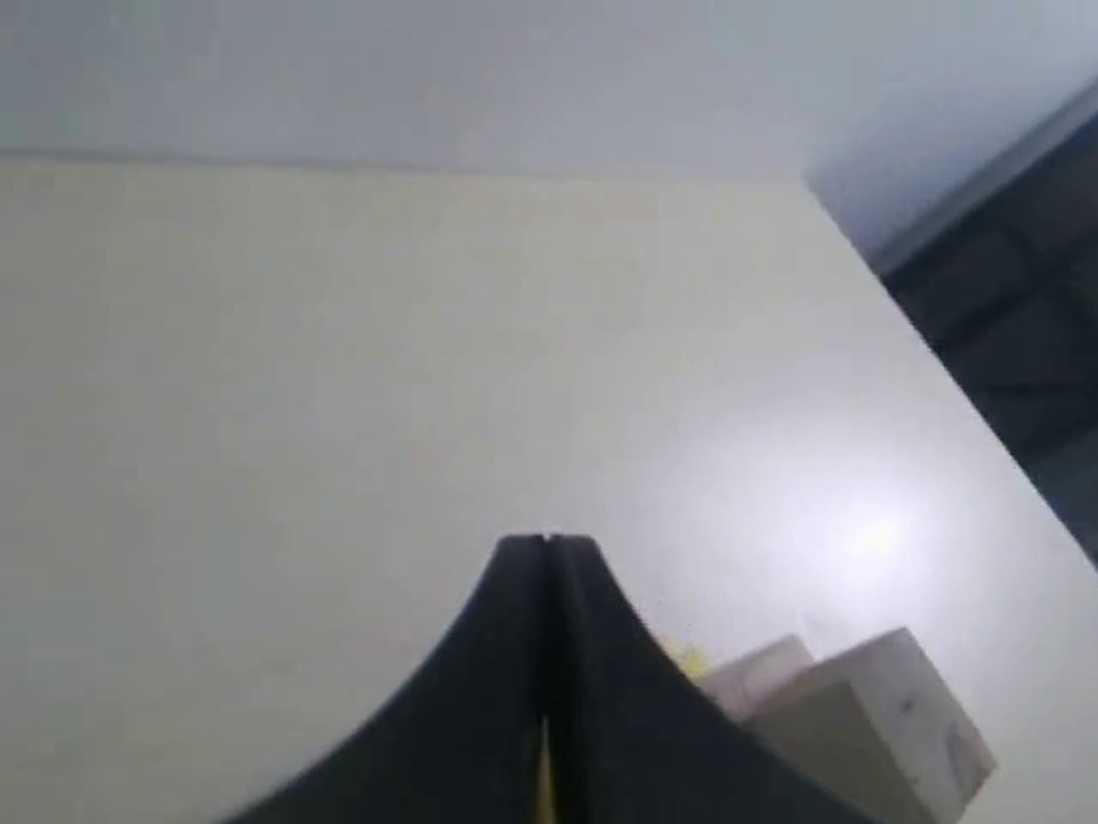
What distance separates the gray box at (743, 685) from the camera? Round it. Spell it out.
Ten inches.
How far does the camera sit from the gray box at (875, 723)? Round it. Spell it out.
Nine inches.
